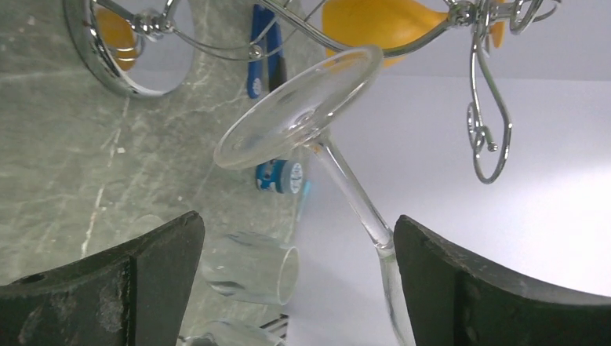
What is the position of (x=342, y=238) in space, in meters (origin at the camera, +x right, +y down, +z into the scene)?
(0.099, 0.176, 0.902)

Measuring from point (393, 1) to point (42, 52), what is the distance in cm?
30.5

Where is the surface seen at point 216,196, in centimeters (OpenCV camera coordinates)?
(-13.5, 3.6, 51.5)

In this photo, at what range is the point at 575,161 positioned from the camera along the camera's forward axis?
789 mm

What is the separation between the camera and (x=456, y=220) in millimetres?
833

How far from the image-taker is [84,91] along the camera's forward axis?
300 mm

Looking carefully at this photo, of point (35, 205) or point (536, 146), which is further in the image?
point (536, 146)

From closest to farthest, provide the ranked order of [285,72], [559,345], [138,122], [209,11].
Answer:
[559,345], [138,122], [209,11], [285,72]

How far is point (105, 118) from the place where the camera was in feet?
1.060

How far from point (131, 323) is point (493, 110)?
969 millimetres

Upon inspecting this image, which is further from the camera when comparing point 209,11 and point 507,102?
point 507,102

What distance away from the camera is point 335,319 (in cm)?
86.0

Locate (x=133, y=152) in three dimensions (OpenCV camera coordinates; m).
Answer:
(-0.181, -0.021, 0.359)

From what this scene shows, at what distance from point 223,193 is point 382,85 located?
630 millimetres

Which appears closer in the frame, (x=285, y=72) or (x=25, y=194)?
(x=25, y=194)

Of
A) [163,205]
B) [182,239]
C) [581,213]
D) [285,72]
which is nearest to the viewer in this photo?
[182,239]

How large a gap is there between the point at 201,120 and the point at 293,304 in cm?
61.6

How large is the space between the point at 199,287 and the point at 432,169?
643 mm

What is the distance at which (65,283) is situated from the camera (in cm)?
6.9

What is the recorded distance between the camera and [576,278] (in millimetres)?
737

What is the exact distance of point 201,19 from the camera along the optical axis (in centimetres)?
43.8

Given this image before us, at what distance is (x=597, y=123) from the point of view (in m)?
0.793

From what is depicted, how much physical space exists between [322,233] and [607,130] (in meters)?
0.734
